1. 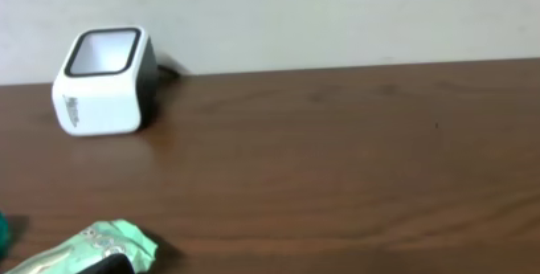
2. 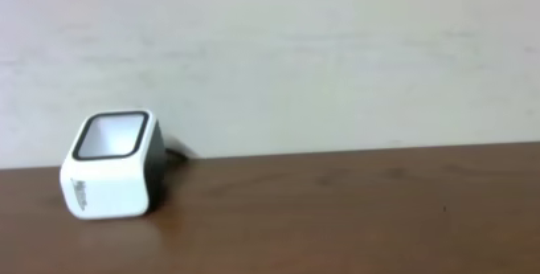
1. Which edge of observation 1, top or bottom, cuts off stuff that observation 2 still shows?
Top.
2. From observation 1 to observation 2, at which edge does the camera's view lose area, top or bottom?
Bottom.
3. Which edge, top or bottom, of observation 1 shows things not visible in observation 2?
Bottom.
